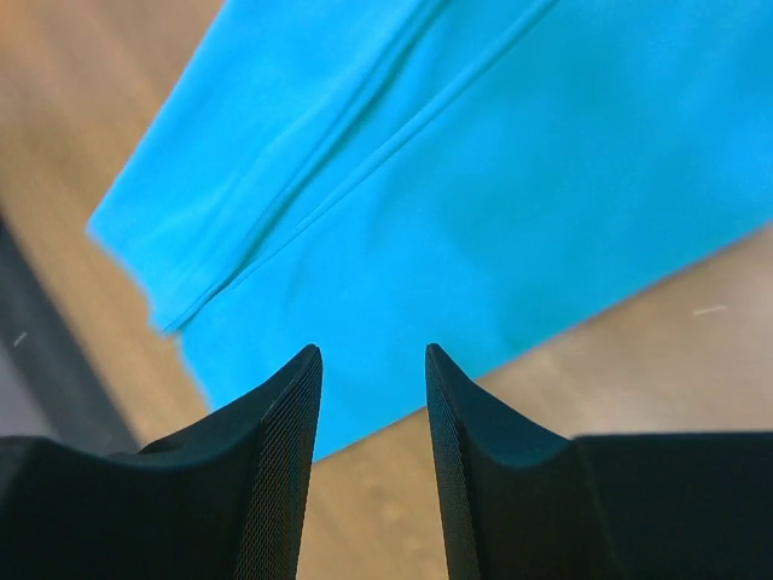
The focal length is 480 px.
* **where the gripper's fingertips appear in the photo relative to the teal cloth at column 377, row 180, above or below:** below
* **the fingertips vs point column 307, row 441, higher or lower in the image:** higher
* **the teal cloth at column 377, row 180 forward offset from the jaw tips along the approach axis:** 103 millimetres
